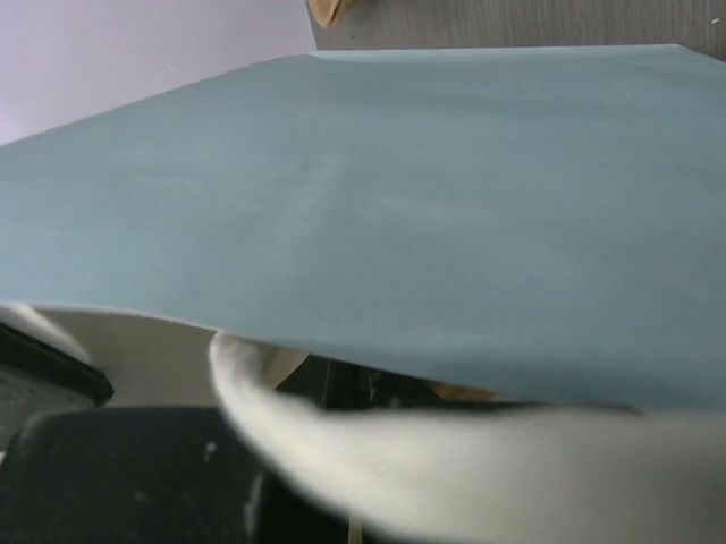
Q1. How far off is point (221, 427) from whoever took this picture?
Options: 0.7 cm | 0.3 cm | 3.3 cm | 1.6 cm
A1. 3.3 cm

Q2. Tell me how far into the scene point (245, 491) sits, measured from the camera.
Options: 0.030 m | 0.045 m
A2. 0.030 m

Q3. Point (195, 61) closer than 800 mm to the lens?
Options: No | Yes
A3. Yes

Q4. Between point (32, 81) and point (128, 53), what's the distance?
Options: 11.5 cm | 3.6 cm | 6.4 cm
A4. 11.5 cm

